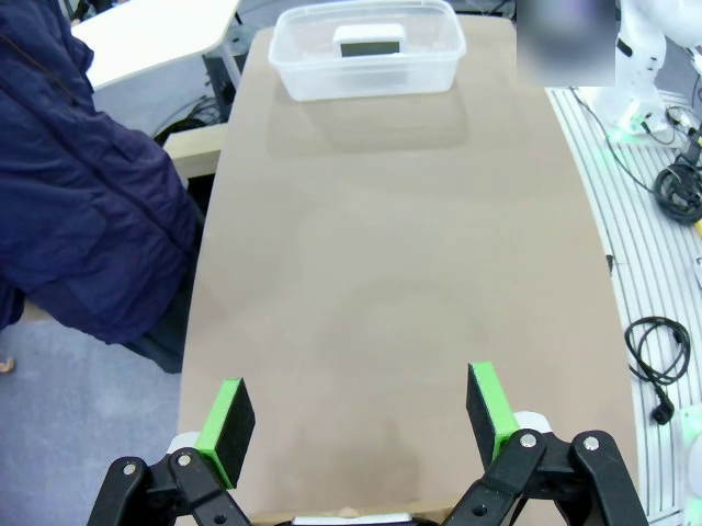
Find the depth of the clock at pixel [370, 42]. Measure in centimeters. Digits only. -> 65.6
distance from the clock at pixel [370, 42] to pixel [157, 423], in centimeters? Digits only. -> 146.2
What depth does the camera see pixel [65, 484] at, in centimeters? Digits only. -> 122.5
I need to know which is nearer the camera, pixel [631, 78] or pixel [255, 14]. -> pixel [631, 78]
What distance is pixel [513, 23] from the camera at, in centimeters? Digits only. -> 75.1
Could you estimate how far pixel [529, 335] is from the camera, in centimeters? Digits only. -> 46.8
From where this photo was taken, how far away is pixel [157, 423], in centimeters? Digits only. -> 133.8
